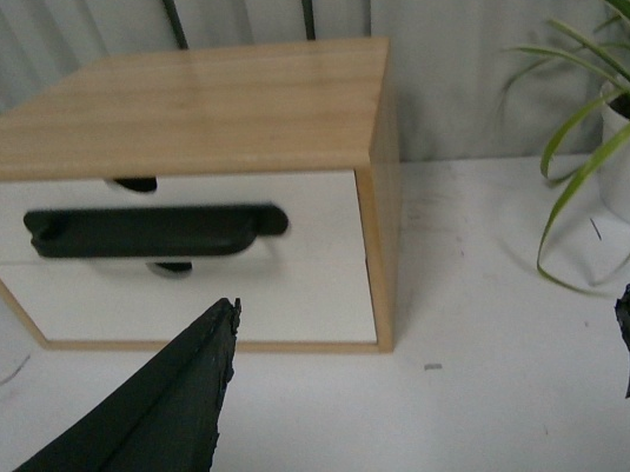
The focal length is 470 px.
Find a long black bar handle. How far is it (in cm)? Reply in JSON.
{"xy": [152, 231], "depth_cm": 33.1}
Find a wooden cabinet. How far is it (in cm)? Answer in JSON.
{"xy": [218, 107], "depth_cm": 39.6}
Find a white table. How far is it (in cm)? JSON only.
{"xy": [499, 297], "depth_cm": 48.0}
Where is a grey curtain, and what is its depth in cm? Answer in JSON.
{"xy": [464, 13], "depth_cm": 56.1}
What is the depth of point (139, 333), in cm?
44.5
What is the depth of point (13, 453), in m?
0.386
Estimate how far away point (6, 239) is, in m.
0.377
